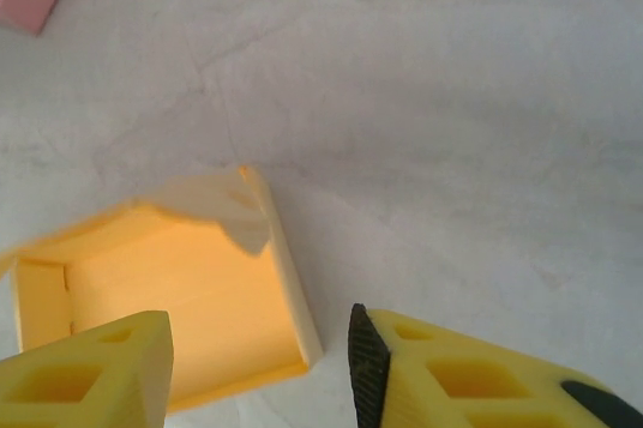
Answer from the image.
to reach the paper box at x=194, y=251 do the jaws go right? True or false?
False.
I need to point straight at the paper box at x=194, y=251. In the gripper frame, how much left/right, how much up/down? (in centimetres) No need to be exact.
4cm to the left; 10cm down.
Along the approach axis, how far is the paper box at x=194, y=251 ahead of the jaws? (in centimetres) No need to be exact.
16cm.
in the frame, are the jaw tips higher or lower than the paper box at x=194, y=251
Lower.
